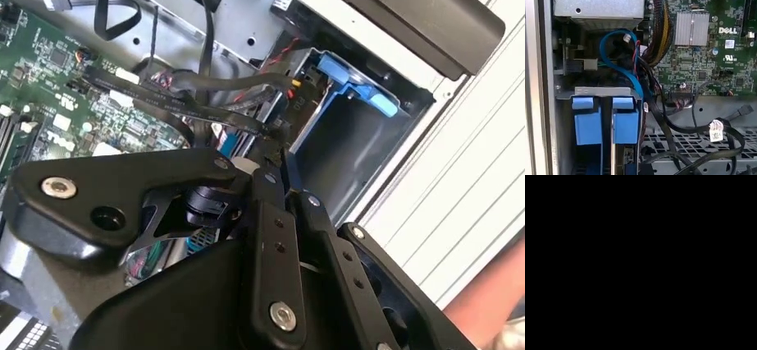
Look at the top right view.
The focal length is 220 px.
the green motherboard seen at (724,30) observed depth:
318 millimetres.
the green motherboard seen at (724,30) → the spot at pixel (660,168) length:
205 millimetres.
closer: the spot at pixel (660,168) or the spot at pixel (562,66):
The spot at pixel (562,66).
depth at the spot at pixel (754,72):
336 millimetres.
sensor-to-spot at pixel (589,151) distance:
303 millimetres.
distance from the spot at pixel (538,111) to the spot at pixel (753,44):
332 millimetres.
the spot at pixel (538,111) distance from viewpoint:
322 millimetres.
